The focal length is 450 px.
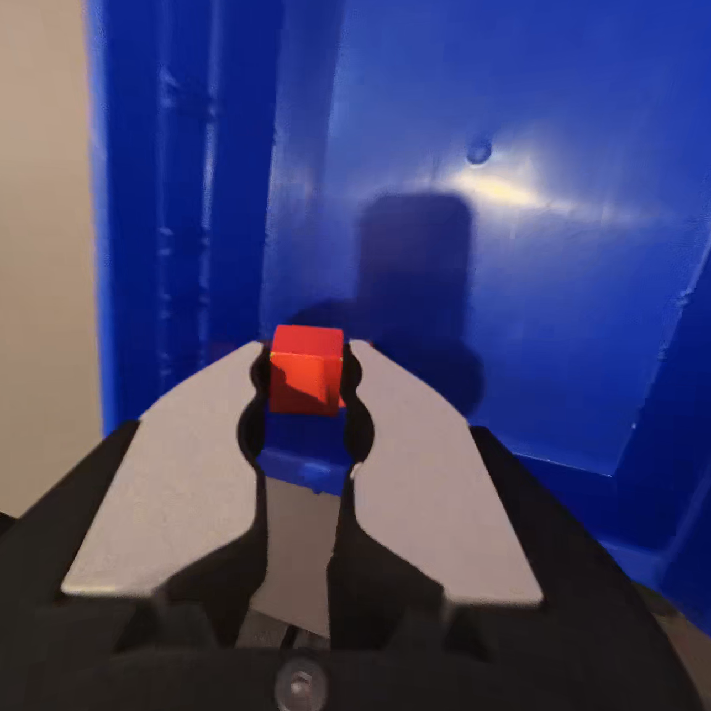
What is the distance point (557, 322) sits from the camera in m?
0.208

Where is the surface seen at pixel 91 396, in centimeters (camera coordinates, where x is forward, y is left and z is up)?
(27.2, 17.6, -2.8)

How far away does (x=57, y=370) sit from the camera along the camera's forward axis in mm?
272

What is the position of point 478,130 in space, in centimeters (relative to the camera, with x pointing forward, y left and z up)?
(19.6, -4.8, 9.1)

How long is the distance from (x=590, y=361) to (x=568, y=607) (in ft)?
0.546

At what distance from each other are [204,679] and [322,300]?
0.624ft

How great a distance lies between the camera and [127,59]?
12.5 cm

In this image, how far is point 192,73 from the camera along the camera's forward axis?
0.494ft

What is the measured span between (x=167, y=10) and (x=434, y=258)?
5.26 inches

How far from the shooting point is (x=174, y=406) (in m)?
0.093

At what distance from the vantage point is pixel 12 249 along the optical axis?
25.6 centimetres

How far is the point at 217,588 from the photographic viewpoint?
6.4 cm

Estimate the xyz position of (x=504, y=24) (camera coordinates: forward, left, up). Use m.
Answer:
(0.186, -0.054, 0.125)

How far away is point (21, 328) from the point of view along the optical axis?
0.269 m

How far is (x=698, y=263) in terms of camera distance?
194 millimetres
